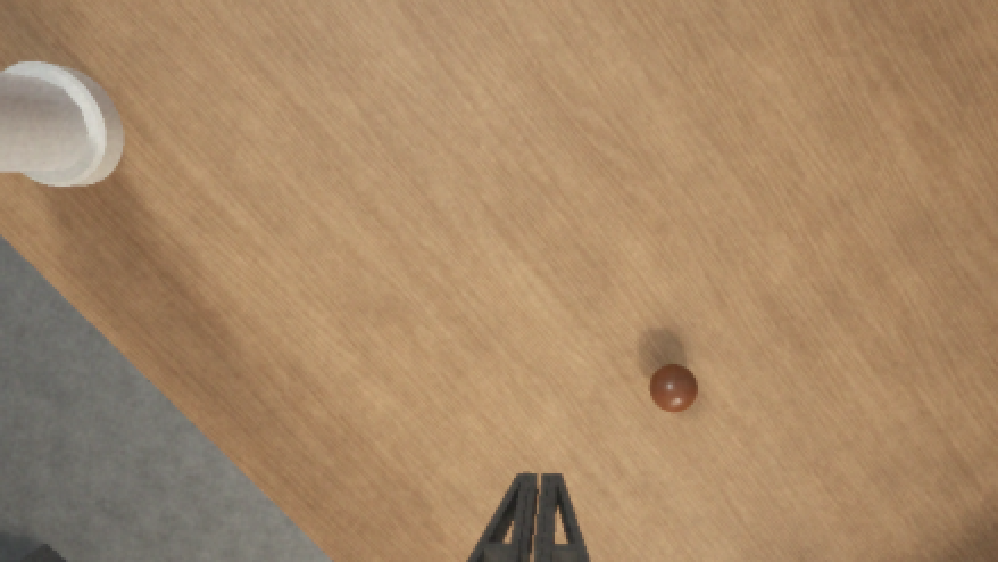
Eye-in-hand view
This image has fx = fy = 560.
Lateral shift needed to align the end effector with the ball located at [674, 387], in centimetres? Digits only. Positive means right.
8.6
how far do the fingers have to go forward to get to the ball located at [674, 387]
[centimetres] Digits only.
27.7
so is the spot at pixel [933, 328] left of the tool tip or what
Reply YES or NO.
NO.
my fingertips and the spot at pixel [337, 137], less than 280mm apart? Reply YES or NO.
NO.
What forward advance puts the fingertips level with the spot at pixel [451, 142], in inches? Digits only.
12.9
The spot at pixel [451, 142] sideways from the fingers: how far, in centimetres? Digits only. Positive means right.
-9.0
